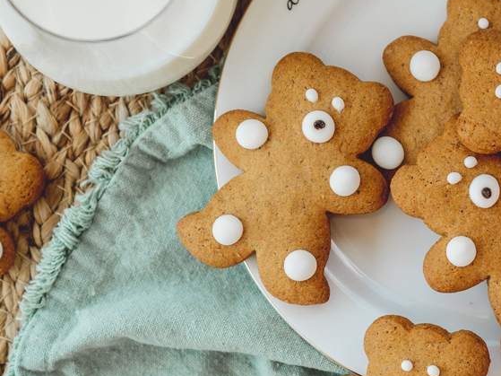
- sensor-to-gingerbread teddy bear cookie @ (294, 176) distance (inches): 18.8
- the teddy bear cookie leg @ (297, 258) camera range (inches): 18.7
- the gingerbread teddy bear cookie @ (294, 176) width, estimated (inches): 2.6
- gripper opening for the teddy bear cookie leg @ (297, 258) (inches): 1.0
